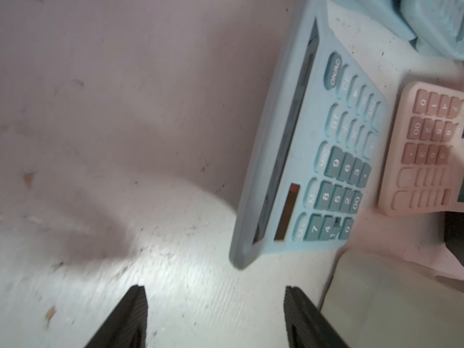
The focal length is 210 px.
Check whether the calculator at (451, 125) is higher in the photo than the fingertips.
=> Yes
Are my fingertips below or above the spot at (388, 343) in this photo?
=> Above
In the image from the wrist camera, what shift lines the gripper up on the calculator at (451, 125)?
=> Right 21.8 cm; up 3.8 cm
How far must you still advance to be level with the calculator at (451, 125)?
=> 14.3 cm
